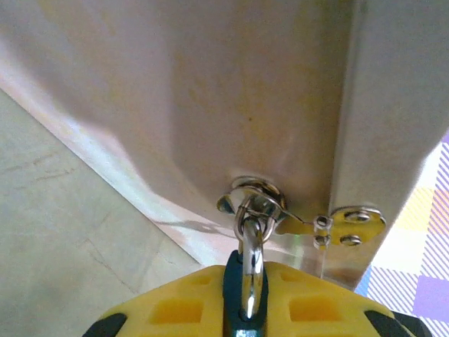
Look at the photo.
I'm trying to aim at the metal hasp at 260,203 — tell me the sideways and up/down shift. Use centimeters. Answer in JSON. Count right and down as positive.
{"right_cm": 0.4, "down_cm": -3.3}
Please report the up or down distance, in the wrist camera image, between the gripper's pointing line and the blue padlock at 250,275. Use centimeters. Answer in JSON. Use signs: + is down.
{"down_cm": -2.0}
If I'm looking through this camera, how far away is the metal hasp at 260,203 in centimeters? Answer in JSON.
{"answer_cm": 7.1}
